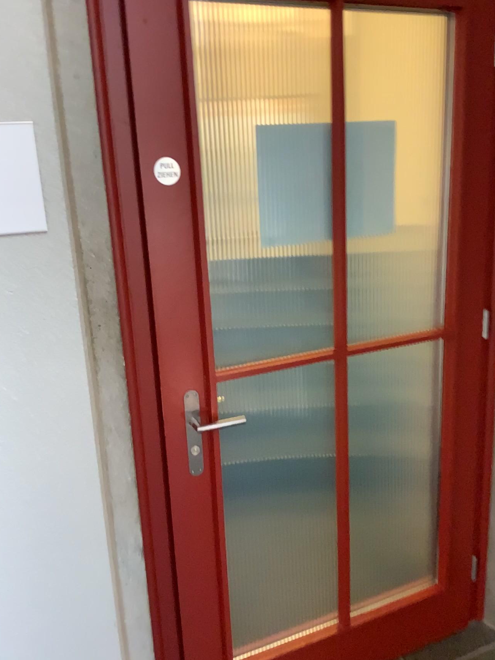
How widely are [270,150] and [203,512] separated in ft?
3.09

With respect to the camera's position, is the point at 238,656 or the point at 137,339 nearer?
the point at 137,339

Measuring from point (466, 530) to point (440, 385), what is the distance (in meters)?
0.55

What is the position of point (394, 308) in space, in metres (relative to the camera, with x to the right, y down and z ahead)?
(0.42, -0.06, 1.76)

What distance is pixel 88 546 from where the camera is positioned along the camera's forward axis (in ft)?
4.72

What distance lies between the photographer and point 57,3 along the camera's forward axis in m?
1.14

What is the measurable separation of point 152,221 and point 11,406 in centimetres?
51

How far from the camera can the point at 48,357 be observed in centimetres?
130

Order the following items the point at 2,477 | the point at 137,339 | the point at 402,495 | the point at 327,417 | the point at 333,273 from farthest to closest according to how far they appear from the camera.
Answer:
1. the point at 402,495
2. the point at 327,417
3. the point at 333,273
4. the point at 137,339
5. the point at 2,477

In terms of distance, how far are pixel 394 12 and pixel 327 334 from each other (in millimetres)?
827

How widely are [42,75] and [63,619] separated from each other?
121 cm

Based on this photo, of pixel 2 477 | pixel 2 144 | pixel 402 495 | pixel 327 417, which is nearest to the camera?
pixel 2 144

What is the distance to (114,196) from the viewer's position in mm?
1364

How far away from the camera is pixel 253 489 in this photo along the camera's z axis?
67.0 inches

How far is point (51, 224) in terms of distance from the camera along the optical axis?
1245 millimetres

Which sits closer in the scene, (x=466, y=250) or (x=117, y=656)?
(x=117, y=656)

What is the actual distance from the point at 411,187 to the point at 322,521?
1.00m

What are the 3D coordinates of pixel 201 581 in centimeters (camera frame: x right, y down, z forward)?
(-12, 68, 166)

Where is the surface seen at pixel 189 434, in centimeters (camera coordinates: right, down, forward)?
(-15, 26, 154)

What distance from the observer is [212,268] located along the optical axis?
1522mm

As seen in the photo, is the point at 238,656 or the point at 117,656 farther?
the point at 238,656

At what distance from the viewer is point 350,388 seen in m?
1.75

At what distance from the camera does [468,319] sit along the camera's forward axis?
186 cm
